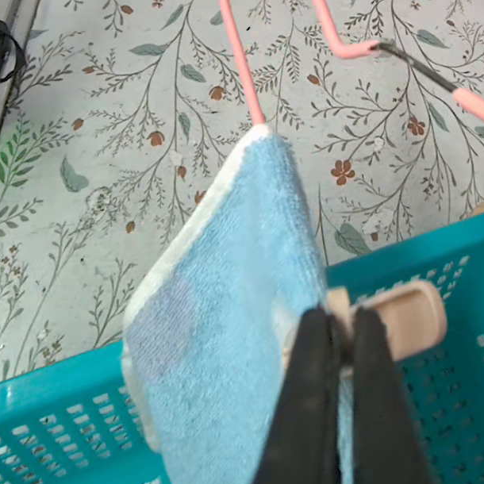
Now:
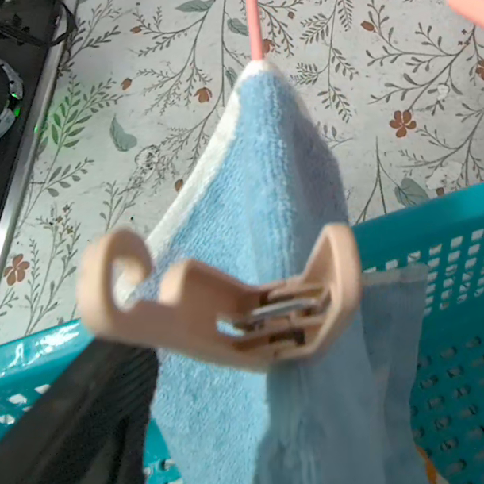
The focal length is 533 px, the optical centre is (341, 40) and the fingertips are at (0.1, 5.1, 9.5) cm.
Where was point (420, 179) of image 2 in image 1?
[357, 224]
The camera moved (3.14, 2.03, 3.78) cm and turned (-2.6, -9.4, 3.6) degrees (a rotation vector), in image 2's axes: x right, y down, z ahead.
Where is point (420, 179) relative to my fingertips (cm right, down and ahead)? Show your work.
Match in image 1: (357, 224)
Lens distortion: small
With the camera's turn undone = (357, 224) rotated by (2.6, 9.4, -3.6) degrees = (456, 197)
Parallax in x = 456 - 420 = 36 px
Pixels from centre = 456 - 341 = 115 px
Depth = (focal length * move right - pixels from centre * move ahead) / parallax = (533 * 3.14 - 115 * 3.78) / 36 = (1673.62 - 434.7) / 36 = 1238.92 / 36 = 34.4 cm
Right of the camera ~ 5.1 cm
Down from the camera ~ 8.4 cm
From the fingertips = (right, down, depth) - fingertips = (5.1, 8.4, 34.4) - (0.1, 5.1, 9.5) = (5.0, 3.3, 24.9) cm
Between the fingers? no
